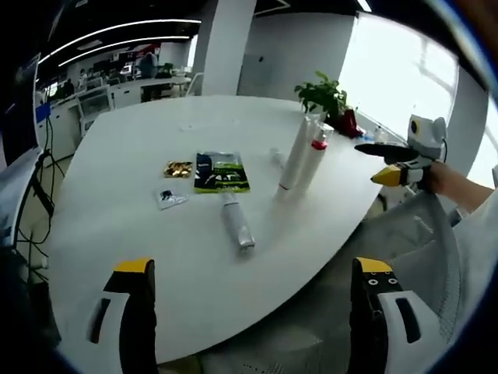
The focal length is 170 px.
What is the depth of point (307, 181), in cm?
36.0
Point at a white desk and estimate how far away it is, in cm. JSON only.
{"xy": [156, 234], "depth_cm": 23.1}
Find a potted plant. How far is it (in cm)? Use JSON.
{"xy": [327, 97], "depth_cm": 83.7}
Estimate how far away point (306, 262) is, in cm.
24.7
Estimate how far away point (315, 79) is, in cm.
216.1
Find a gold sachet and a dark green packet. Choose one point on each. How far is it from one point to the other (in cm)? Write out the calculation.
Gold sachet: pixel (179, 169), depth ≈ 36.3 cm
Dark green packet: pixel (221, 172), depth ≈ 38.0 cm
Difference in the image plane ≈ 10.1 cm
Depth difference = 38.0 - 36.3 = 1.7 cm
Distance = √(difference in the image plane² + depth difference²) = √(10.1² + 1.7²) = 10.2 cm
